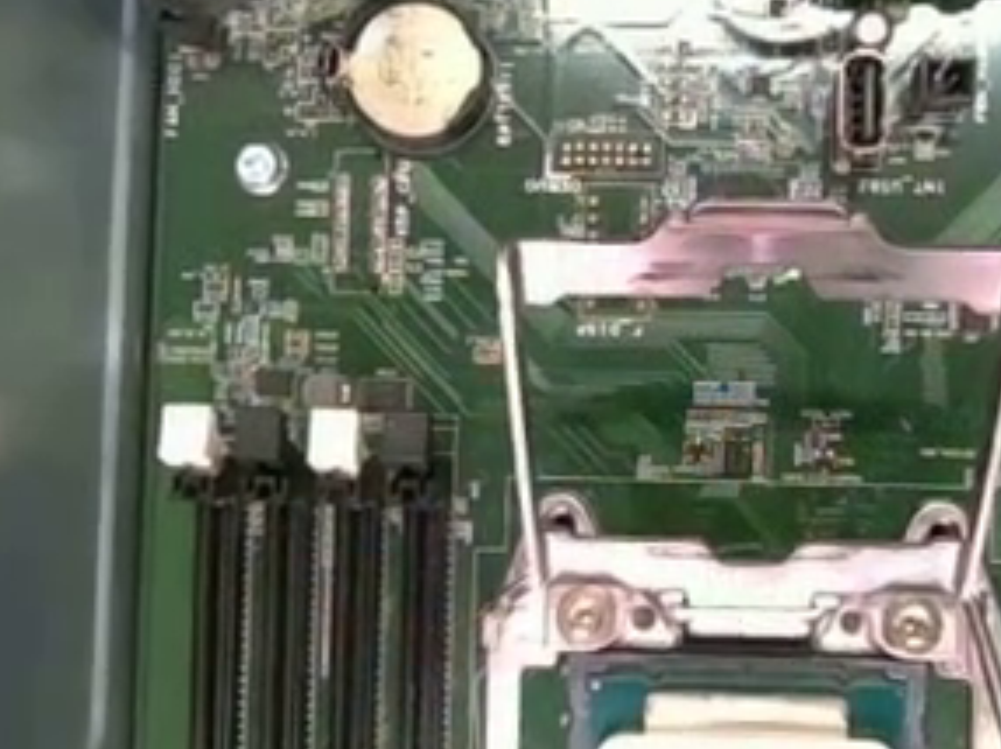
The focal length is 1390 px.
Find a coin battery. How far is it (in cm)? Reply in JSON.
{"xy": [411, 71], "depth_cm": 20.2}
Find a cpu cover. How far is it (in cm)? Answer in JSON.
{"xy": [771, 239], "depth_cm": 20.5}
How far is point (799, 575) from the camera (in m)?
0.198
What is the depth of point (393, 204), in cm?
20.7
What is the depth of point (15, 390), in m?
0.175
